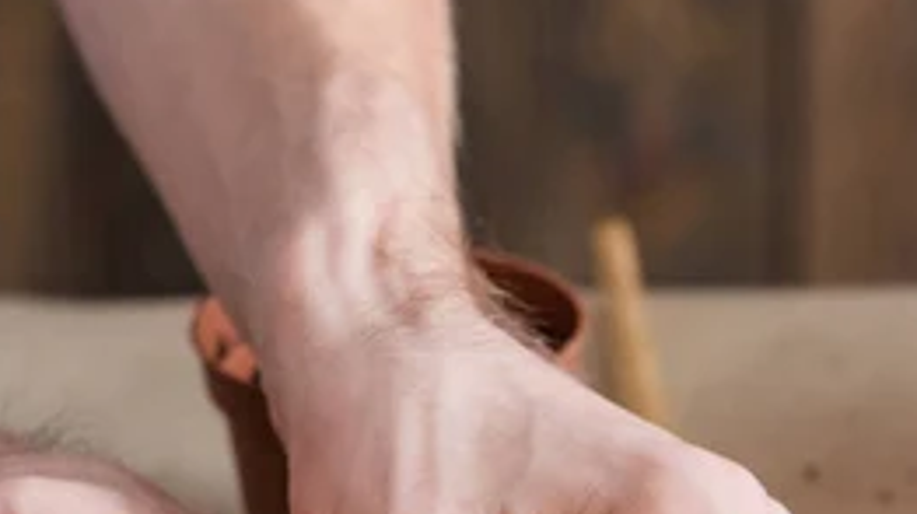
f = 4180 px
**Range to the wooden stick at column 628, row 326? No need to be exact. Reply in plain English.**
Looking through the camera, the wooden stick at column 628, row 326 is about 1.3 m away.

